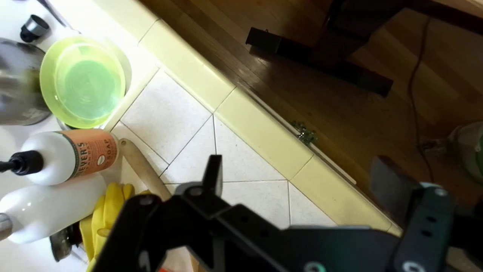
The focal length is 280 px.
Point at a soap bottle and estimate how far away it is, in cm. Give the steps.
Pixel: (59, 156)
Endpoints: (57, 131), (61, 182)
Size in pixels = √((61 - 57)² + (182 - 131)²) = 51 px
Real size ≈ 6.3 cm
Depth = focal length × real size / size in pixels = 280 × 6.3 / 51 = 34.6 cm
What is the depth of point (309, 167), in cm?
41.1
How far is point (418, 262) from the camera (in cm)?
7.1
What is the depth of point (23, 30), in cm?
45.8
